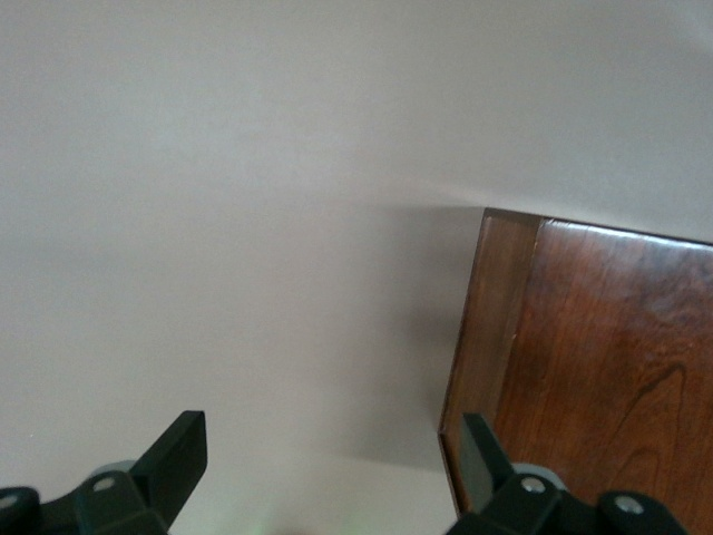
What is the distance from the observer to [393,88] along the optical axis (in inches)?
22.33

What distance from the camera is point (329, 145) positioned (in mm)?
584

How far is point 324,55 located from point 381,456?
582 millimetres

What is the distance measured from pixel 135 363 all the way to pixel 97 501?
628mm

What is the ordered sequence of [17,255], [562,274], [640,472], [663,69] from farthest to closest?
[17,255]
[663,69]
[640,472]
[562,274]

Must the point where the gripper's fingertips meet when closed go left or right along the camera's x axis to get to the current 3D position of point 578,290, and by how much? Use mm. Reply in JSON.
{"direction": "right", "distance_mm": 210}

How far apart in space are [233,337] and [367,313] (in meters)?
0.202

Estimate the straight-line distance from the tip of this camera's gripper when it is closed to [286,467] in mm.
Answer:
574

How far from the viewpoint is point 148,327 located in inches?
25.26

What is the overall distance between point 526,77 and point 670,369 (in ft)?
1.266

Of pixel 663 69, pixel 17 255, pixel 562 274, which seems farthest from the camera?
pixel 17 255

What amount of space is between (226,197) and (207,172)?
0.142ft

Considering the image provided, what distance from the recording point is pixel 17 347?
65.6 cm

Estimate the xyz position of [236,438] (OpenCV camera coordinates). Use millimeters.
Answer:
(-192, 258, 668)

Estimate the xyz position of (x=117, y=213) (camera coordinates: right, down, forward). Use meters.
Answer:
(-0.347, -0.084, 0.613)

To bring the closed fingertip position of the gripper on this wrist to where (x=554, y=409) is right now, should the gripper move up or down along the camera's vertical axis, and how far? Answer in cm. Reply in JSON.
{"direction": "down", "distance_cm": 7.0}

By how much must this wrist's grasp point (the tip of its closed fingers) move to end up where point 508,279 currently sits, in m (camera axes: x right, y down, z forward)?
(0.165, -0.055, 0.284)

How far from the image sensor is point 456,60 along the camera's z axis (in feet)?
1.830

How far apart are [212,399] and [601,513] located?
2.105 ft

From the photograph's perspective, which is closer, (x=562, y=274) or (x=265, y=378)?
(x=562, y=274)

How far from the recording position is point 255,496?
0.686 m

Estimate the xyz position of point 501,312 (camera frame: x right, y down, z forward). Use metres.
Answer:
(0.148, 0.042, 0.451)

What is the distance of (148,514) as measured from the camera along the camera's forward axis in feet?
0.294

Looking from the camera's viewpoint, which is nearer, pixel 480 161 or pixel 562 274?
pixel 562 274

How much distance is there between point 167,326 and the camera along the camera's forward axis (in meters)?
0.640

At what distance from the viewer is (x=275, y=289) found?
0.623 m

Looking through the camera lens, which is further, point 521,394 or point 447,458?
point 447,458
